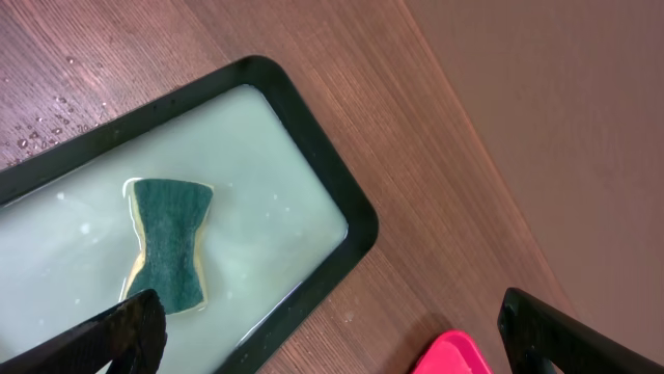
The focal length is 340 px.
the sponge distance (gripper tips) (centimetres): 16.7
